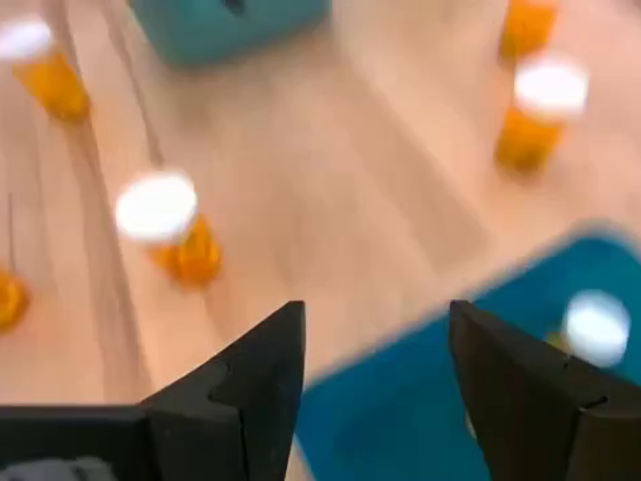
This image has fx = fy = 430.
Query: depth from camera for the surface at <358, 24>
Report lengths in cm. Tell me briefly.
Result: Roughly 43 cm from the viewpoint.
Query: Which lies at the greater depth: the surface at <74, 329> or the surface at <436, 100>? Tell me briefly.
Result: The surface at <436, 100>, it's more distant.
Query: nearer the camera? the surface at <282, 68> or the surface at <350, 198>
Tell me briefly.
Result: The surface at <350, 198> is closest.
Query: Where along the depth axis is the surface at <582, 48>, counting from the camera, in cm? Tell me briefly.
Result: 38 cm from the camera.
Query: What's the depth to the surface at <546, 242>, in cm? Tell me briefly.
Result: The surface at <546, 242> sits about 28 cm away.
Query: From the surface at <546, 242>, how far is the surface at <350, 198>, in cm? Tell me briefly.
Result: My estimate is 14 cm.
